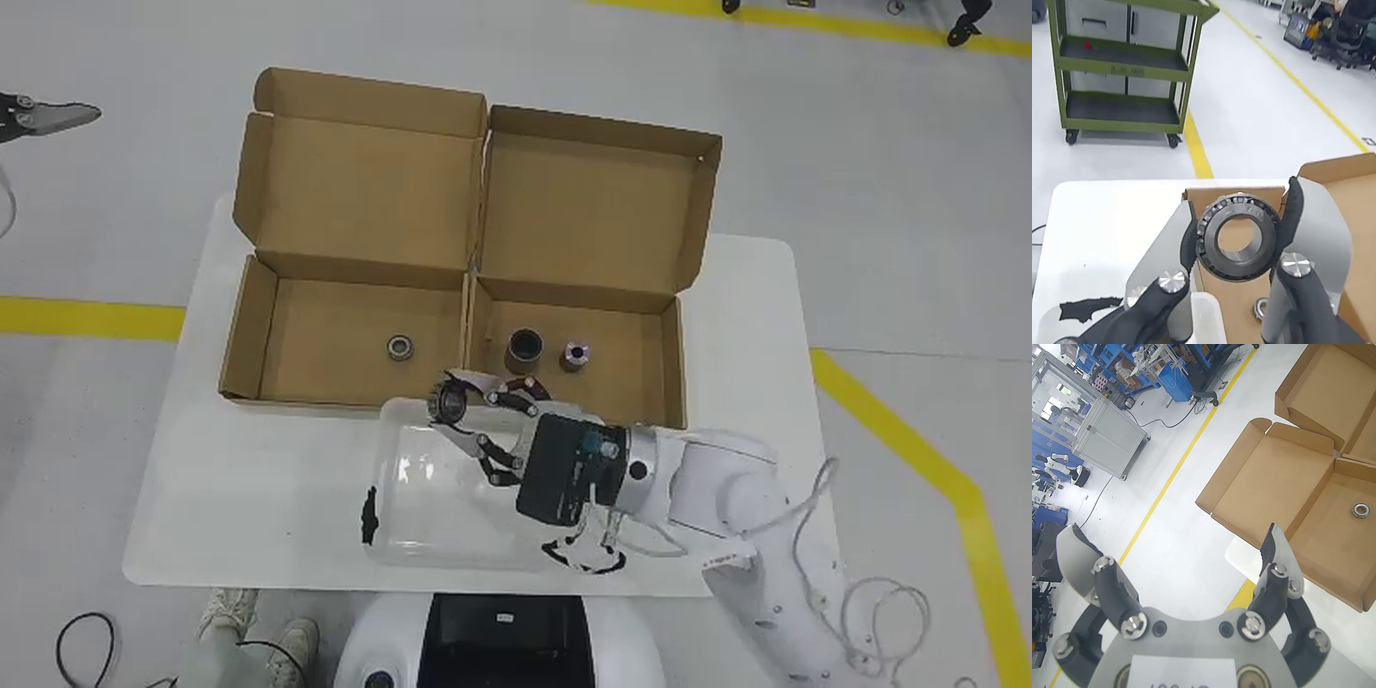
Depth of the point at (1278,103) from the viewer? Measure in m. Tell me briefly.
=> 2.72m.
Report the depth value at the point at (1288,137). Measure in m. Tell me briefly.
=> The depth is 2.25m.
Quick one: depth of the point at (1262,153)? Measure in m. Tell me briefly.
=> Close to 1.98m.
